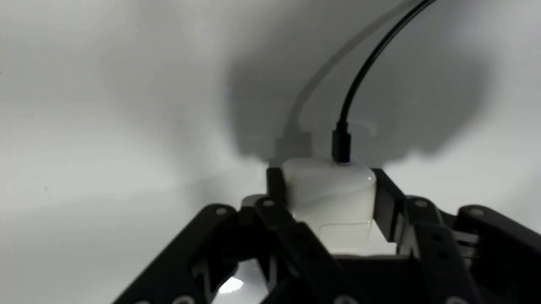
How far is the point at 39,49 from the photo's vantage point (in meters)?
0.165

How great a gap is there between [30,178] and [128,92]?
0.255ft

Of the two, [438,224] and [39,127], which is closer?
[438,224]

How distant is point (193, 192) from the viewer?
181 mm

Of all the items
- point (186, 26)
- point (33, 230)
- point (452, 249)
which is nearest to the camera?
point (452, 249)

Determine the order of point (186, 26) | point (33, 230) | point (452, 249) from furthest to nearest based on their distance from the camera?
point (33, 230)
point (186, 26)
point (452, 249)

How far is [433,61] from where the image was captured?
0.167m

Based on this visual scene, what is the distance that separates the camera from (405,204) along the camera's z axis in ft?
0.411

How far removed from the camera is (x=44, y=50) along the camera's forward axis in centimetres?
16.5

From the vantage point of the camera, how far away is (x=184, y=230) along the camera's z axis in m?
0.106

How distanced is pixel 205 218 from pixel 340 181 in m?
0.066

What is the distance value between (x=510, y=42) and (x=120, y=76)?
0.688 feet

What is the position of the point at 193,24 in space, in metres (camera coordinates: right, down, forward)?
(-0.041, -0.068, 0.163)

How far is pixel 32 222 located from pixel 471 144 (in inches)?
10.21

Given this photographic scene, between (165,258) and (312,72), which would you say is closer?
(165,258)

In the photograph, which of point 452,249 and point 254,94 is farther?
point 254,94

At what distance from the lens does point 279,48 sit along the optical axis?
166 millimetres

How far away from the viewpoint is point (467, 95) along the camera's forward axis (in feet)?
0.562

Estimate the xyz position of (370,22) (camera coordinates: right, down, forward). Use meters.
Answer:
(0.052, -0.069, 0.163)

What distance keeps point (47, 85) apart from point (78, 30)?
35mm

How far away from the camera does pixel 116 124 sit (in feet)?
0.566

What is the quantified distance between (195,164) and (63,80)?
0.276ft

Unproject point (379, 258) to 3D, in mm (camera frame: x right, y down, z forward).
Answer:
(34, 33, 97)
